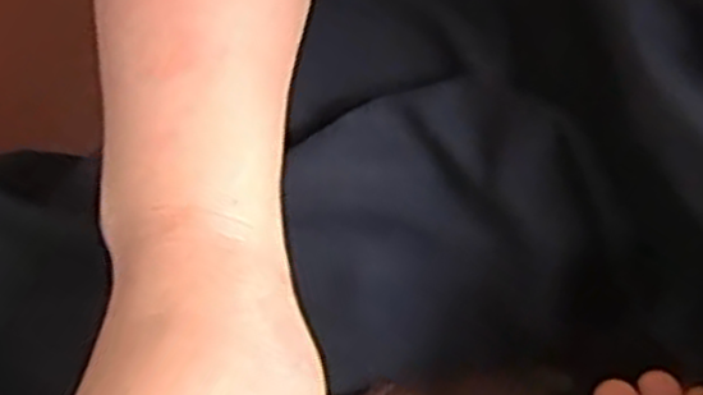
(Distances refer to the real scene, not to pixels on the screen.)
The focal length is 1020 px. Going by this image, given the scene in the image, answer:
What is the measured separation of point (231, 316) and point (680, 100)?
0.465 ft

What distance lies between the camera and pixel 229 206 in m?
0.281

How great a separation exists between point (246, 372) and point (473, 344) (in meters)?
0.158

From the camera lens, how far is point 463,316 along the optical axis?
397mm

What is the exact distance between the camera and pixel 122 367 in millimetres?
266

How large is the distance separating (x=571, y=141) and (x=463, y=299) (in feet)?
0.271

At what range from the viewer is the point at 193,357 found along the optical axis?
0.258 meters

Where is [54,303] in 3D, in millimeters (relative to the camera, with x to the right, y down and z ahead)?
(-111, 41, 395)

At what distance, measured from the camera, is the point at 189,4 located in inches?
11.48

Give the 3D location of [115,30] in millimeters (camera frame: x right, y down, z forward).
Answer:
(-66, -47, 302)

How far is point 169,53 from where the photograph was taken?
290mm

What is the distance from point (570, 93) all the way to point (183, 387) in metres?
0.169

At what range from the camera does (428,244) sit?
388 mm

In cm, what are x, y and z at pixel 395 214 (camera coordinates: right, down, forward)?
(1.7, 0.6, 38.3)

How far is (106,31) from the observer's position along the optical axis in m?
0.306

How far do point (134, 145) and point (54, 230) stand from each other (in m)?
0.131

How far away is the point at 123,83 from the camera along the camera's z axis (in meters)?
0.298

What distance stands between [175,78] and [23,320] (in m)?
0.150
